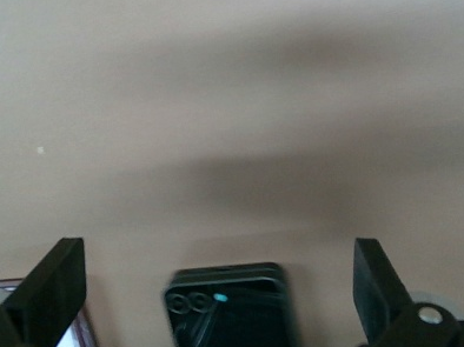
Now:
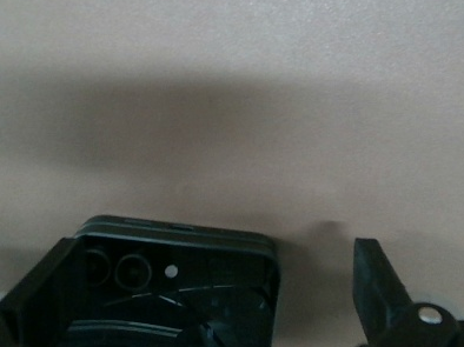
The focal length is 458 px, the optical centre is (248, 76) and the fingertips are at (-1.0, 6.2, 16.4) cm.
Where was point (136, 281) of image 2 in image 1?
[203, 307]
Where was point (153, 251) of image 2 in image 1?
[208, 289]
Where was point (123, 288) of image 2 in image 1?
[198, 311]
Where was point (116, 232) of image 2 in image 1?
[186, 281]
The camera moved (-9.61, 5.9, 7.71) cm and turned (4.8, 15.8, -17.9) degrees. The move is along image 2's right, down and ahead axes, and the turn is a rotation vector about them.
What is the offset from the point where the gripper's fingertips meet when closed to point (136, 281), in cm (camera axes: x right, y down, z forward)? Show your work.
Same point in image 1: (203, 307)
Lens distortion: small
Without the rotation = (203, 307) rotated by (-4.8, -15.8, 17.9) degrees = (-24, 332)
Disparity in x = -24 - 136 = -160 px
Pixels from centre = -24 - 248 = -272 px
Depth = (focal length * move right - pixels from centre * move ahead) / disparity = (458 * (-9.61) - (-272) * 7.71) / (-160) = (-4401.38 - (-2097.12)) / (-160) = -2304.26 / (-160) = 14.4 cm
Right of the camera = (x - centre x) * depth / focal length = (136 - 248) * 14.4 / 458 = -3.5 cm
Down from the camera = (y - centre y) * depth / focal length = (281 - 76) * 14.4 / 458 = 6.4 cm
From the fingertips = (right, down, depth) - fingertips = (-3.5, 6.4, 14.4) - (-1.0, 6.2, 16.4) = (-2.5, 0.2, -2.0) cm
Between the fingers? maybe
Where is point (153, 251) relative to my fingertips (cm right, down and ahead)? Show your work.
Same point in image 1: (208, 289)
Lens distortion: small
Without the rotation = (208, 289) rotated by (-4.8, -15.8, 17.9) degrees = (-10, 312)
Disparity in x = -10 - 153 = -163 px
Pixels from centre = -10 - 248 = -258 px
Depth = (focal length * move right - pixels from centre * move ahead) / disparity = (458 * (-9.61) - (-258) * 7.71) / (-163) = (-4401.38 - (-1989.18)) / (-163) = -2412.2 / (-163) = 14.8 cm
Right of the camera = (x - centre x) * depth / focal length = (153 - 248) * 14.8 / 458 = -3.1 cm
Down from the camera = (y - centre y) * depth / focal length = (251 - 76) * 14.8 / 458 = 5.7 cm
From the fingertips = (right, down, depth) - fingertips = (-3.1, 5.7, 14.8) - (-1.0, 6.2, 16.4) = (-2.1, -0.5, -1.6) cm
Between the fingers? maybe
